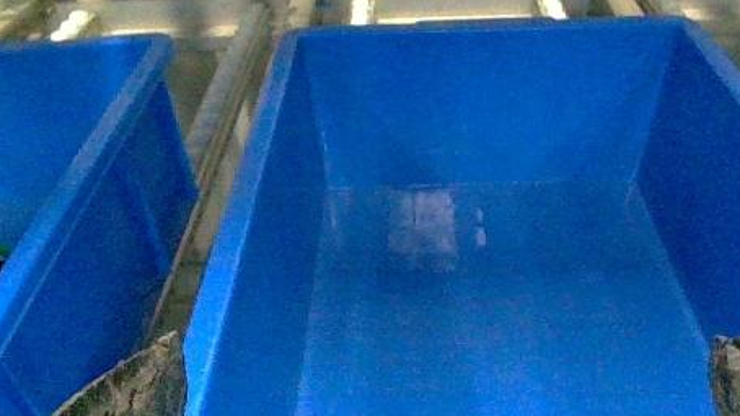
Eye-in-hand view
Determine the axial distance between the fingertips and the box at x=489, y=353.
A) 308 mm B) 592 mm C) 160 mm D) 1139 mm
A) 308 mm
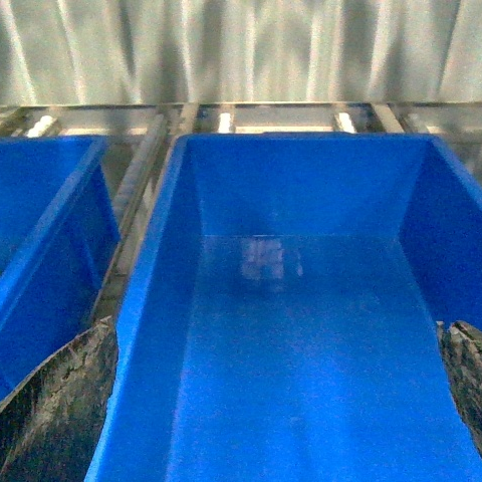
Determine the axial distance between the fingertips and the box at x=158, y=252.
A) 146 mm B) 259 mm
B) 259 mm
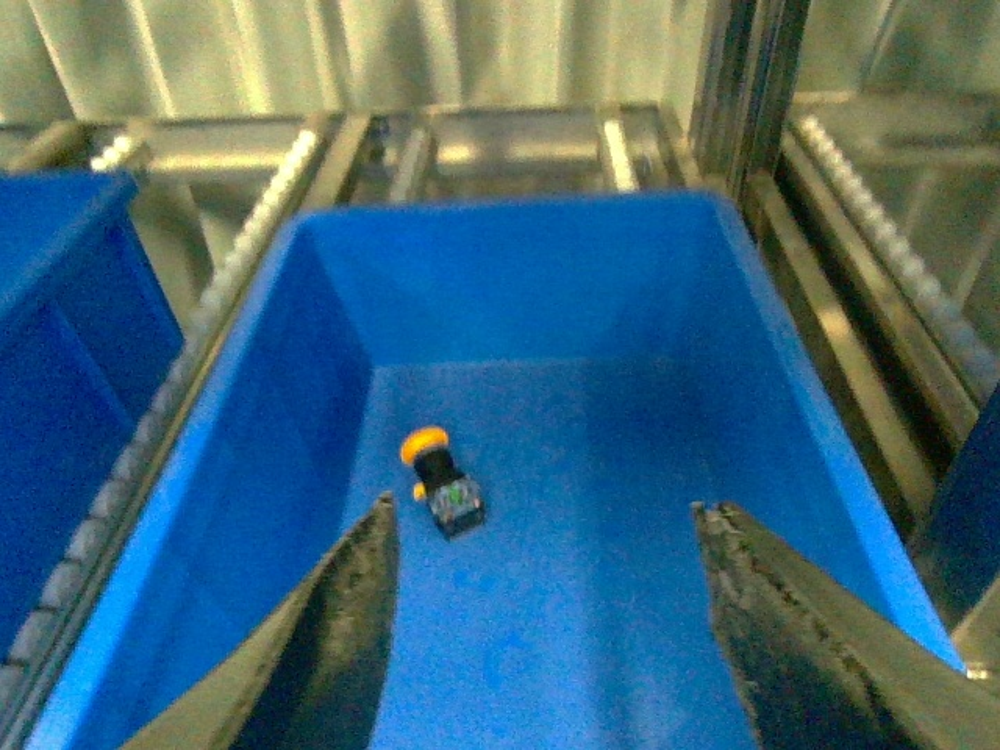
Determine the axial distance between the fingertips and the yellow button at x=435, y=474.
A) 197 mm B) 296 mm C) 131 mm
B) 296 mm
